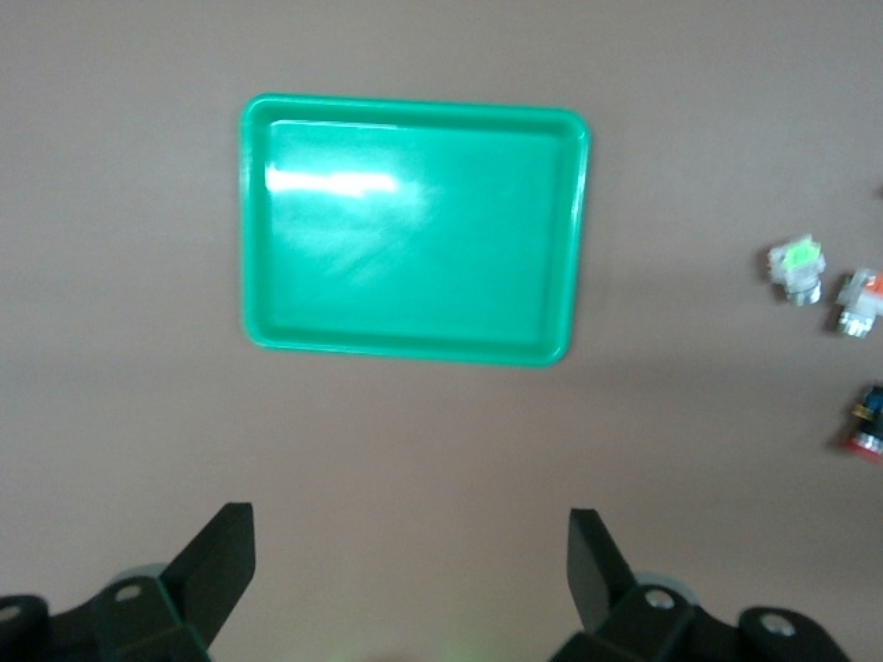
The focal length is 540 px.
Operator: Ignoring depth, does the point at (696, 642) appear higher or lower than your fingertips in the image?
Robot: In the image, the point at (696, 642) appears lower than the fingertips.
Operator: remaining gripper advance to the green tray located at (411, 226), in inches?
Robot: Roughly 15.8 inches.
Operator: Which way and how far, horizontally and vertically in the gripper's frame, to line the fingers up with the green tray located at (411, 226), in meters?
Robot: In the gripper's frame, pointing the fingers straight at the green tray located at (411, 226) calls for a shift of 0.026 meters left and 0.141 meters up.
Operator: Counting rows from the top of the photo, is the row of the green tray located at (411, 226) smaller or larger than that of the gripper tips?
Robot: The row number is smaller for the green tray located at (411, 226).
